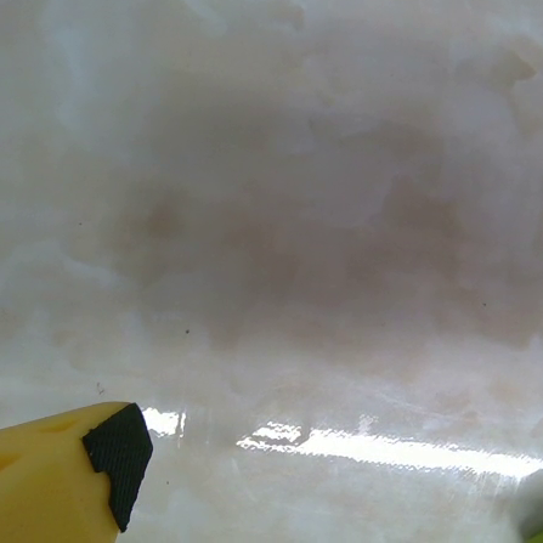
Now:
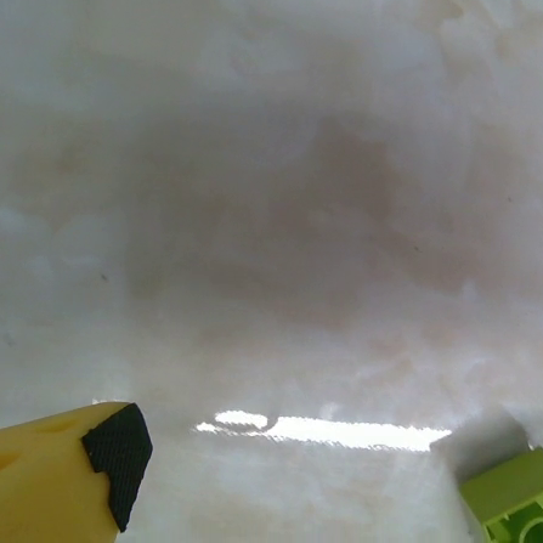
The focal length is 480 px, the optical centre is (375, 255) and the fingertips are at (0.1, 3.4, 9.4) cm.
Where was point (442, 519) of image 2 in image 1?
out of view
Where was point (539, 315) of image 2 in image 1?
out of view
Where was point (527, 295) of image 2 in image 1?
out of view
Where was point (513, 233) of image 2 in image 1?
out of view
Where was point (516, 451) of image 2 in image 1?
out of view
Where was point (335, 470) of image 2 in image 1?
[399, 520]
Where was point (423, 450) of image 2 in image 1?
[486, 502]
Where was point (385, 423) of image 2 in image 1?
[448, 471]
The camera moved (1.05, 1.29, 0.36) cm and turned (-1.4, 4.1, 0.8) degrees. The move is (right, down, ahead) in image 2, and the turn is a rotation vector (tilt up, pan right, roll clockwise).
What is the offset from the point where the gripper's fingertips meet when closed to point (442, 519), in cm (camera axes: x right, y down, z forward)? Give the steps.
Match in image 1: out of view, so can't triangulate
Estimated depth ≈ 15.6 cm
Right of the camera = (x - centre x) * depth / focal length = (442 - 375) * 15.6 / 480 = 2.2 cm
Down from the camera = (y - centre y) * depth / focal length = (519 - 255) * 15.6 / 480 = 8.6 cm
From the fingertips = (right, down, depth) - fingertips = (2.2, 8.6, 15.6) - (0.1, 3.4, 9.4) = (2.1, 5.2, 6.2) cm
Between the fingers? no
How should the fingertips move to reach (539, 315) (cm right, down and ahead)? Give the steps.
Match in image 1: out of view, so can't triangulate
Estimated depth ≈ 15.7 cm
Right of the camera = (x - centre x) * depth / focal length = (539 - 375) * 15.7 / 480 = 5.4 cm
Down from the camera = (y - centre y) * depth / focal length = (315 - 255) * 15.7 / 480 = 2.0 cm
From the fingertips = (right, down, depth) - fingertips = (5.4, 2.0, 15.7) - (0.1, 3.4, 9.4) = (5.3, -1.4, 6.3) cm
Between the fingers? no
